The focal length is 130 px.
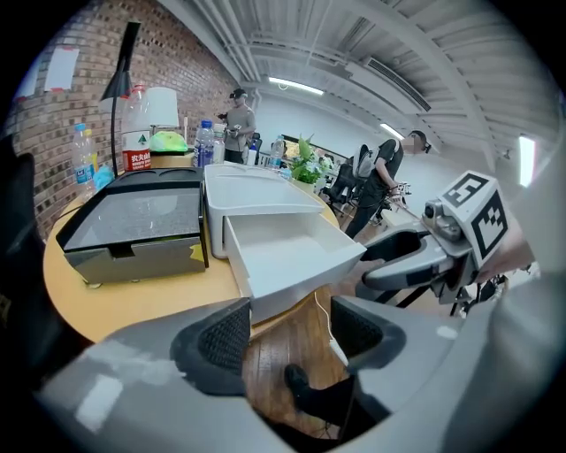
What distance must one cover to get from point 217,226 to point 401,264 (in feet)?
0.70

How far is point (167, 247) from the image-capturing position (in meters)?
0.11

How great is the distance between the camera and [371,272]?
13.7cm

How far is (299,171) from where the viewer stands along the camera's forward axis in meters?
0.39

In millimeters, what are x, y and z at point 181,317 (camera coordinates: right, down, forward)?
(-63, 53, 60)

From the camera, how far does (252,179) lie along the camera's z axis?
0.899 feet

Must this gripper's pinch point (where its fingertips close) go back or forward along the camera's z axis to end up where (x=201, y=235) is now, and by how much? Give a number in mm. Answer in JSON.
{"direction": "forward", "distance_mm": 25}

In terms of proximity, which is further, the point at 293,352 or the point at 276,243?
the point at 293,352

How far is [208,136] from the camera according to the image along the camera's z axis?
1.162ft

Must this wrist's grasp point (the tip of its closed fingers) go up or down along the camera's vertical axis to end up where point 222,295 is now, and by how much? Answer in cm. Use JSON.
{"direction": "down", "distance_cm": 2.5}

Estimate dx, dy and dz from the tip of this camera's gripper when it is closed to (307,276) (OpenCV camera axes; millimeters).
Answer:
(13, -8, 15)

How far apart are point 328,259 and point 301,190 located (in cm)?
19.4

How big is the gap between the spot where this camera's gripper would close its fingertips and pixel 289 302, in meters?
0.03

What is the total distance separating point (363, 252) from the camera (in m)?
0.18

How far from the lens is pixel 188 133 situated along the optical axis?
1.37 m

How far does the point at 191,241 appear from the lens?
0.418ft

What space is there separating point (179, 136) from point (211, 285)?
55.4 cm

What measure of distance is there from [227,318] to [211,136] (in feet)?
1.71

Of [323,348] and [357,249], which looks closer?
[357,249]

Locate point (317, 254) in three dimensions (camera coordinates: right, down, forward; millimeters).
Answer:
(53, 41, 219)

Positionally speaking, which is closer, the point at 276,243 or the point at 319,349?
the point at 276,243

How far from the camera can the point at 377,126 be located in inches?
105.66

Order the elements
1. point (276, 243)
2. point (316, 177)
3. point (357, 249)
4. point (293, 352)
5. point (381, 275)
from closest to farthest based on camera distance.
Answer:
point (381, 275), point (357, 249), point (276, 243), point (316, 177), point (293, 352)

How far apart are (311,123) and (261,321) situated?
3869 millimetres

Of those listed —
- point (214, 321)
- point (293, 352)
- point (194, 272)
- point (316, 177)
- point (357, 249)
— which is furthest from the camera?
point (293, 352)

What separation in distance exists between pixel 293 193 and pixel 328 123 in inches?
148.28

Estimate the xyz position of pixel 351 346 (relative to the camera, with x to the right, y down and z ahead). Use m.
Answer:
(0.048, 0.086, 0.074)
